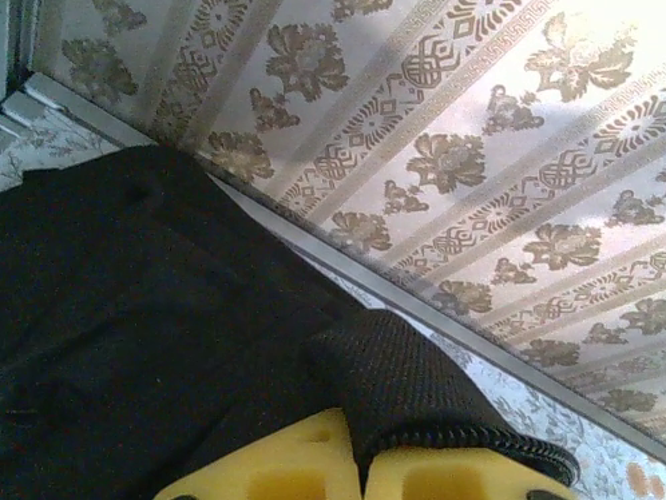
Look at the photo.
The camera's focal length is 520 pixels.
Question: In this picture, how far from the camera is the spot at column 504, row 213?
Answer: Approximately 45.9 centimetres.

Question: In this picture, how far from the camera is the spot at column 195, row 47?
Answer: Approximately 41.1 centimetres.

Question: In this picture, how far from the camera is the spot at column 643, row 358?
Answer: Approximately 57.2 centimetres.

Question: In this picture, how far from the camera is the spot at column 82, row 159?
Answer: Approximately 44.2 centimetres.

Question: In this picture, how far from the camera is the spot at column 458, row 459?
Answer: Approximately 7.2 centimetres.

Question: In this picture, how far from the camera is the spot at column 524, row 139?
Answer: Approximately 39.3 centimetres.

